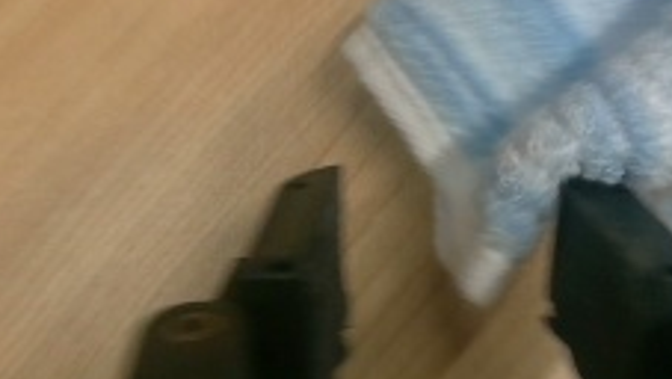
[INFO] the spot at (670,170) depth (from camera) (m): 0.095
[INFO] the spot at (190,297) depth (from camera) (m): 0.136
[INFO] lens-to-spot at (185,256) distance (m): 0.137
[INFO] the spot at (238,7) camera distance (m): 0.141
